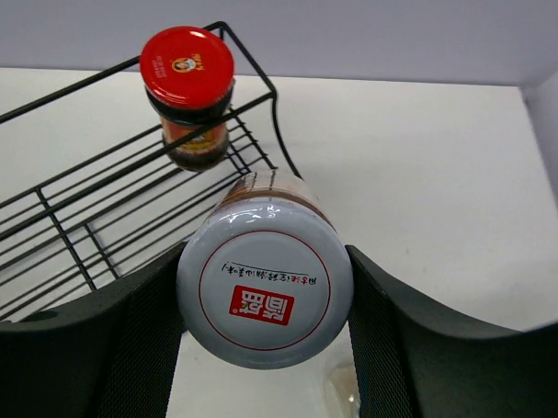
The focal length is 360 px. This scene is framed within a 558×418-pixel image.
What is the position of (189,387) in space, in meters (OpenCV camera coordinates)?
(-0.108, 0.217, 0.437)

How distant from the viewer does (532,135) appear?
2.072ft

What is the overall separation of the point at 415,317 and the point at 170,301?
78 millimetres

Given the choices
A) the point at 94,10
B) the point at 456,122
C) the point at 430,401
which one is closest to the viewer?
the point at 430,401

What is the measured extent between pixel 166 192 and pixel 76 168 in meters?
0.124

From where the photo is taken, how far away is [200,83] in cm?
24.9

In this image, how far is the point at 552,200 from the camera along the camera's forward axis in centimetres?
59.9

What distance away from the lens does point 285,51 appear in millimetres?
530

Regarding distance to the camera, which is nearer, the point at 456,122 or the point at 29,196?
the point at 29,196

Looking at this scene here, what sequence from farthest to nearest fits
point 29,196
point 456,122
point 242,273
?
point 456,122 > point 29,196 > point 242,273

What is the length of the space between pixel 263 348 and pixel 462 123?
2.033 ft

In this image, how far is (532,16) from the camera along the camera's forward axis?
1.641ft

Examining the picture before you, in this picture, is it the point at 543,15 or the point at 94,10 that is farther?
the point at 543,15

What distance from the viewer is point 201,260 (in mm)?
115

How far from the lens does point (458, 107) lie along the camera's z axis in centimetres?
62.1

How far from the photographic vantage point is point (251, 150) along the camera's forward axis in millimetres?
539

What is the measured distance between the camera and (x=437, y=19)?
0.493 meters

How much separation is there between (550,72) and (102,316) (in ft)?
2.647

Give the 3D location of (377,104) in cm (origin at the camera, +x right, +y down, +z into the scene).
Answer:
(16.4, -17.5, 59.6)

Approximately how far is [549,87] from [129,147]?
734 millimetres

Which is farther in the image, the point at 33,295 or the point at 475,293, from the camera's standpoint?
the point at 475,293

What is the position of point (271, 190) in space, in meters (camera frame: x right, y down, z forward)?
(-0.003, -0.006, 0.127)

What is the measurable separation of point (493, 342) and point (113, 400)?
0.257 ft
